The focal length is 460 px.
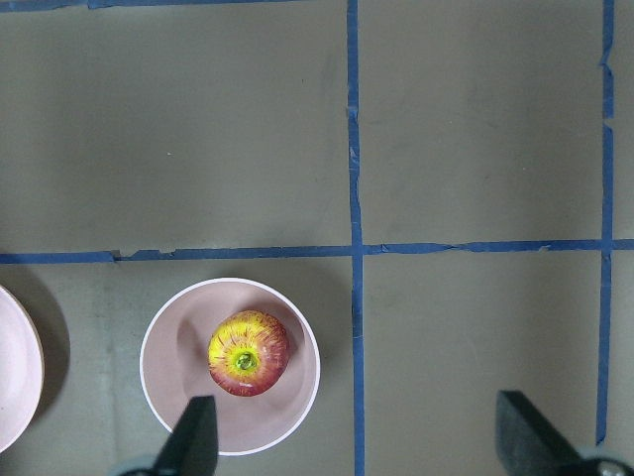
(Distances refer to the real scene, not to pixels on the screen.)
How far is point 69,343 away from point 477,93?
0.456 meters

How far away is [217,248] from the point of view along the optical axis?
1.437 feet

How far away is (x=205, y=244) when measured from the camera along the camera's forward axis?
0.438 metres

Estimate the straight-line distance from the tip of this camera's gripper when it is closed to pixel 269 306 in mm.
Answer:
271

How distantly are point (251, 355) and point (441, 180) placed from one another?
0.232m

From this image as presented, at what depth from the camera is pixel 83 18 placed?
42.3cm

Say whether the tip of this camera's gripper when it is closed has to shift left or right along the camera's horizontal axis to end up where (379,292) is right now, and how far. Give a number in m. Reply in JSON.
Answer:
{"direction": "right", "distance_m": 0.044}

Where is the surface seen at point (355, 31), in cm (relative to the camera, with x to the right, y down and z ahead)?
(3.0, -18.7, 42.0)

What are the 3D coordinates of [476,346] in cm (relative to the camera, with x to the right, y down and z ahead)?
(14.7, 10.7, 43.8)

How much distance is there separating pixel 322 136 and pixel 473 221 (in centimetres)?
16.2

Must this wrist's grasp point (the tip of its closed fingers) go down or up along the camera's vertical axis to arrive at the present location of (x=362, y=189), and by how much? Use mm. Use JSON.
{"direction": "up", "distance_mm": 102}

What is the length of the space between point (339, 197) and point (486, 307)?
17.5 cm

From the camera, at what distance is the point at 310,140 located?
1.403 feet

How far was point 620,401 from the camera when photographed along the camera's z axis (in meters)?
0.439

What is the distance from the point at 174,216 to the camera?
1.430 ft

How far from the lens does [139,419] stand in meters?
0.451

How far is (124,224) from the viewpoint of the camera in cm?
43.7

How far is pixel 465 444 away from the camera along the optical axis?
0.445 metres

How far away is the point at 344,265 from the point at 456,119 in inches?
6.72

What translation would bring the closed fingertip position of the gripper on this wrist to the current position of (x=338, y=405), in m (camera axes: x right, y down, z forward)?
(0.004, 0.106, 0.286)

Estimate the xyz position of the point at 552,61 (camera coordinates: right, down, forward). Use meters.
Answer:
(0.210, -0.159, 0.419)

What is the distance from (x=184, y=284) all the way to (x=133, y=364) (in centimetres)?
9.5
